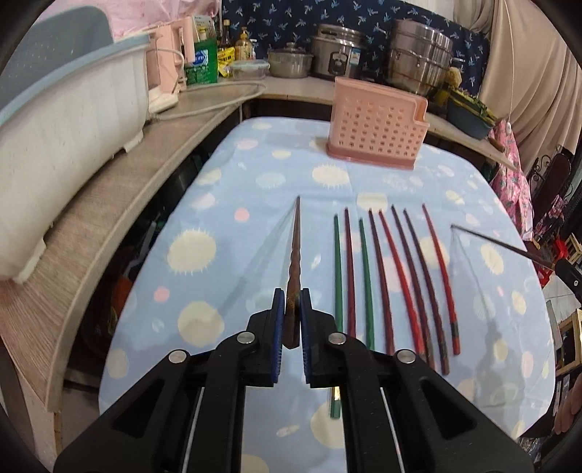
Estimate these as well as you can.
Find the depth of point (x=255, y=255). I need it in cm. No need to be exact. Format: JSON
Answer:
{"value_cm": 25}
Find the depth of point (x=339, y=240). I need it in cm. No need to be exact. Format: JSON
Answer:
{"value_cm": 27}
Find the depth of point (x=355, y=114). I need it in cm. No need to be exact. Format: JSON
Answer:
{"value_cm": 33}
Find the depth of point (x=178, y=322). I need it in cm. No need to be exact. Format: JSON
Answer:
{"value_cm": 19}
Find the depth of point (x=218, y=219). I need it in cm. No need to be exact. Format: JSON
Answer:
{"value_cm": 28}
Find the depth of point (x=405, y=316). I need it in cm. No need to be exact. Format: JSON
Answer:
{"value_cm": 21}
